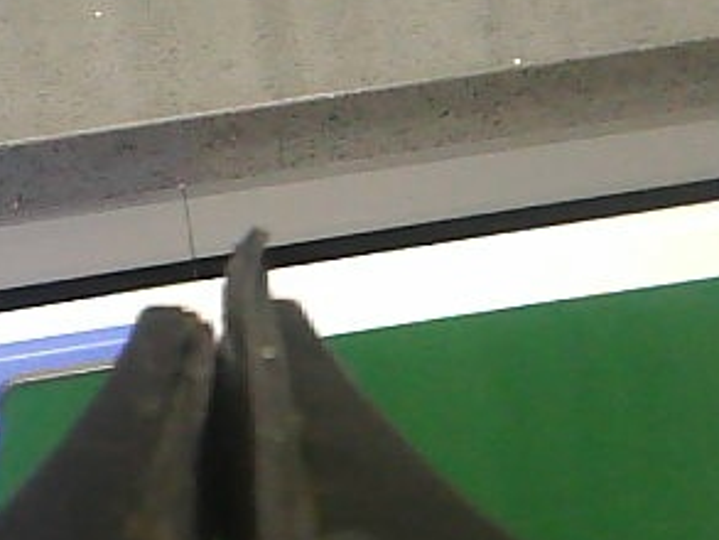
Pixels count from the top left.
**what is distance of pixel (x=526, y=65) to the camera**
613 mm

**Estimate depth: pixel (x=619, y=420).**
409 mm

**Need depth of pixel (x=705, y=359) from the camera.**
433 mm

